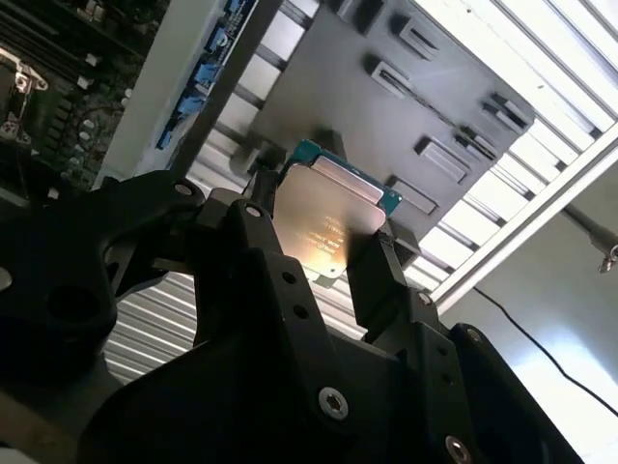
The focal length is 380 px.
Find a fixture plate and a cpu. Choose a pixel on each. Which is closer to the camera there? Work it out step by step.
Fixture plate: pixel (337, 77), depth: about 33.5 cm
Cpu: pixel (327, 218), depth: about 13.8 cm
Compare the depths: 13.8 < 33.5
Closer to the camera: cpu
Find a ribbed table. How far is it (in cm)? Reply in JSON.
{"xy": [542, 145], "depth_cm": 37.6}
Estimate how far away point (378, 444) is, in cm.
6.7
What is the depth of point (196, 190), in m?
0.110
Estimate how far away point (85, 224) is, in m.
0.077
